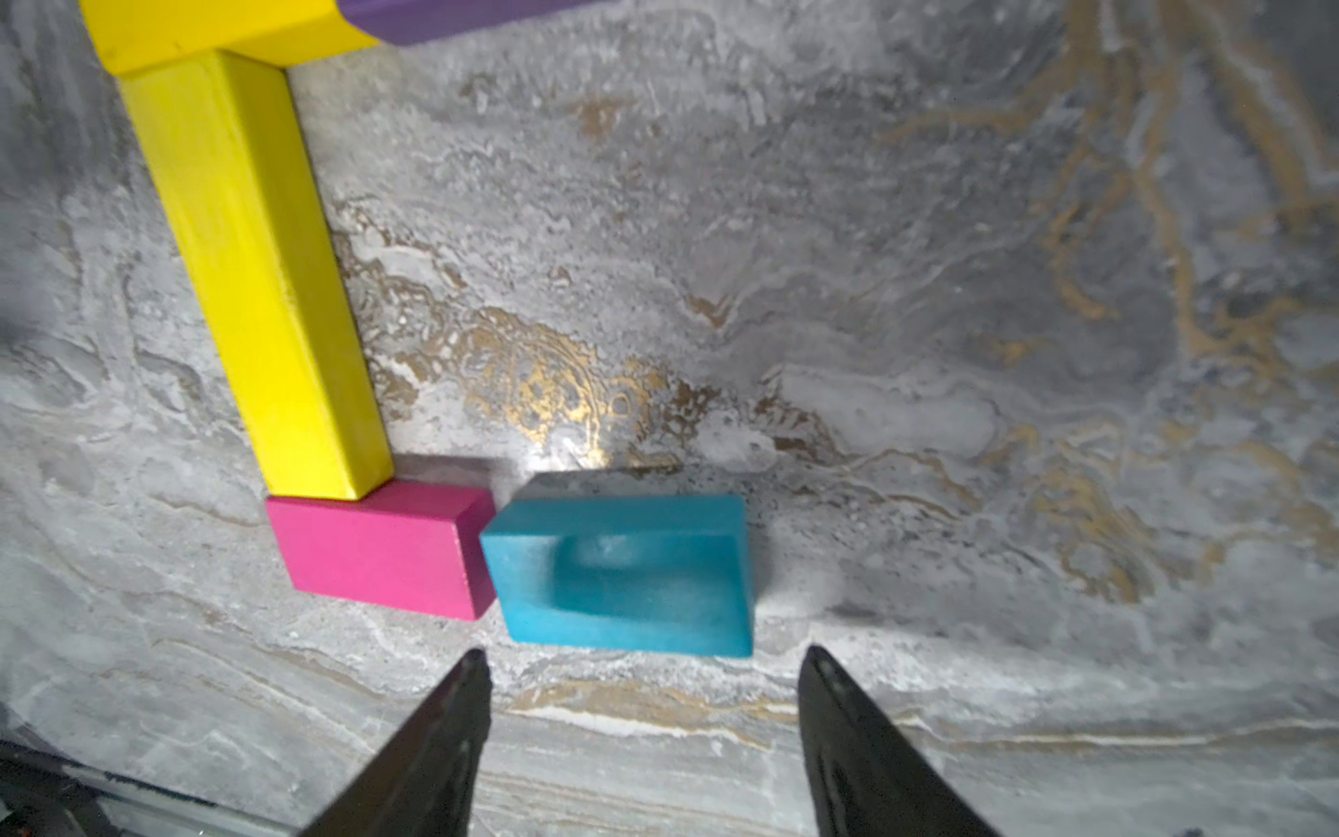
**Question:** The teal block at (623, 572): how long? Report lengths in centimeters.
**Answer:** 5.8cm

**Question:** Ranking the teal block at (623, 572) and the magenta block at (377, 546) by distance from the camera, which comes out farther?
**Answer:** the magenta block

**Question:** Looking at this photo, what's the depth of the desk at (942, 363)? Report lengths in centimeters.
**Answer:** 8.6cm

